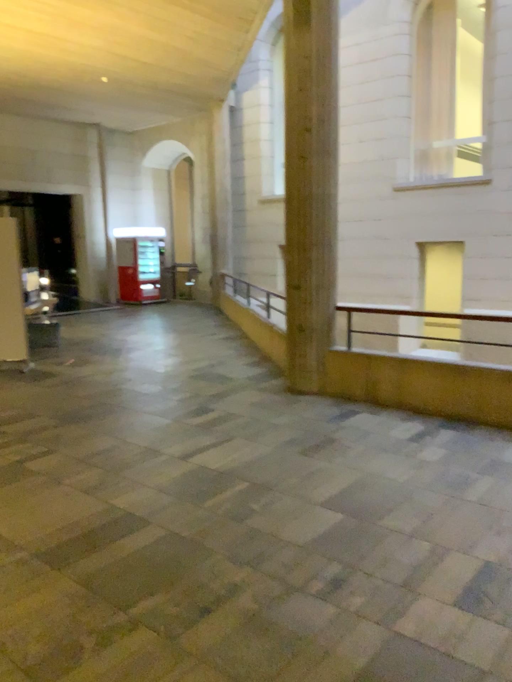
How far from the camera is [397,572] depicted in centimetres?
269

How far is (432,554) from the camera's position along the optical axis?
2842mm

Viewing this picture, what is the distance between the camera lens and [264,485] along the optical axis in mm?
3699

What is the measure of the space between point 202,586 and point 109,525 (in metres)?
0.82

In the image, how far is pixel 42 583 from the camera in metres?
2.63

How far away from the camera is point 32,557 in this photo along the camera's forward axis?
2.87m

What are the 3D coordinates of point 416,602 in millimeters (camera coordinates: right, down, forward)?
(695, 1160, 2463)

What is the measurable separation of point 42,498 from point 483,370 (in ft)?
11.8

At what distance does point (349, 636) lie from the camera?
2254 mm

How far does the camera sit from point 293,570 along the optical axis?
273 centimetres

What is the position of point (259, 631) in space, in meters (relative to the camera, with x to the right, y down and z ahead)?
(0.02, 1.20, 2.31)

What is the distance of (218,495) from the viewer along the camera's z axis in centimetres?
356

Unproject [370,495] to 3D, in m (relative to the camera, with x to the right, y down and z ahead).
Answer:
(0.71, 1.00, 3.51)

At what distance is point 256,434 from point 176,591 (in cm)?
215

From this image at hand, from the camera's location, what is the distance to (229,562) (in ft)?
9.22

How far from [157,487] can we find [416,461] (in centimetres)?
181
